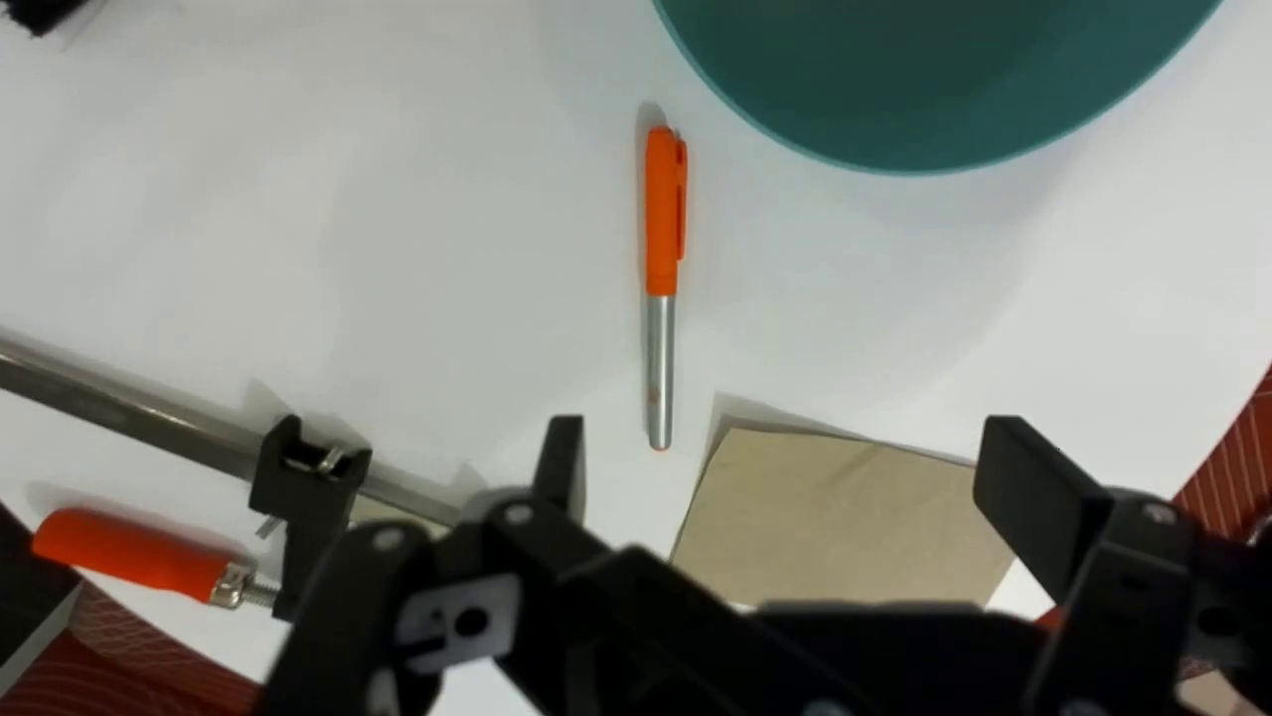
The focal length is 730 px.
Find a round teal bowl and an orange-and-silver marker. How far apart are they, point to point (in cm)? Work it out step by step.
Round teal bowl: at (898, 86), depth ≈ 25.4 cm
Orange-and-silver marker: at (664, 147), depth ≈ 27.0 cm
Offset in the image plane ≈ 8.3 cm
Depth offset = 27.0 - 25.4 = 1.6 cm
Total distance = sqrt(offset in the image plane^2 + depth offset^2) = sqrt(8.3^2 + 1.6^2) = 8.5 cm
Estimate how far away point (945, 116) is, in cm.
24.1
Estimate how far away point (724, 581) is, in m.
0.375
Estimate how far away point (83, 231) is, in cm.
29.1
